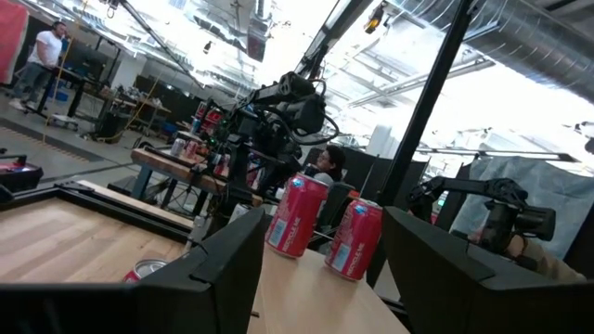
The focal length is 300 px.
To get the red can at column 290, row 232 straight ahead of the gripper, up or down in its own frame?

Down.

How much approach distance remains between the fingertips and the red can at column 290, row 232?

0.292 m.

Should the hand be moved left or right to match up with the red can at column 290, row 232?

Left.

